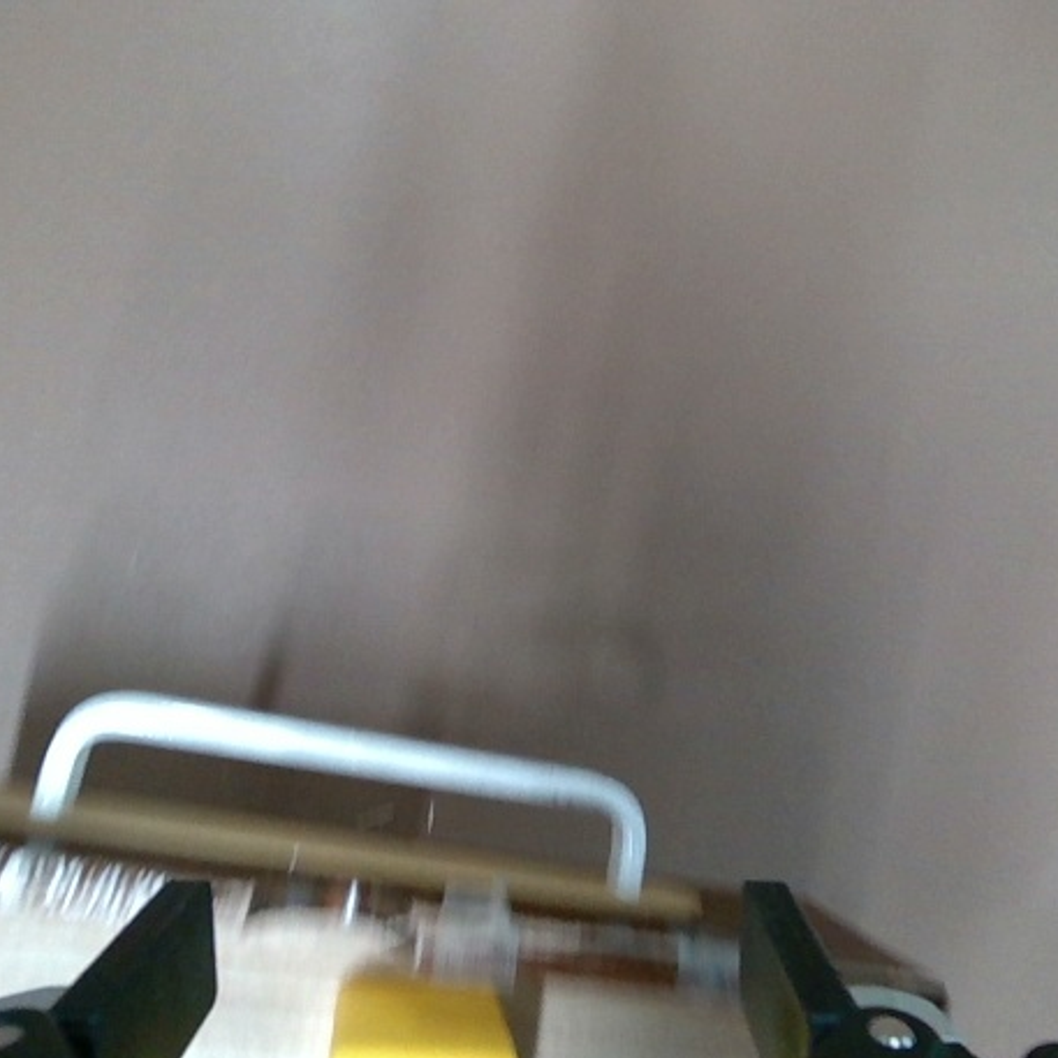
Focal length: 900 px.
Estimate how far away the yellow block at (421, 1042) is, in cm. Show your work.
Real size ≈ 4.9 cm
Edge pixels: (334, 1042), (512, 1042)
Apparent size = 512 − 334 = 178 px
Depth = focal length × real size / apparent size = 900 × 4.9 / 178 = 24.8 cm
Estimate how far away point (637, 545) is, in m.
0.415
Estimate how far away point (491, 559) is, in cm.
40.3
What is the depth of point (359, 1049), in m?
0.239
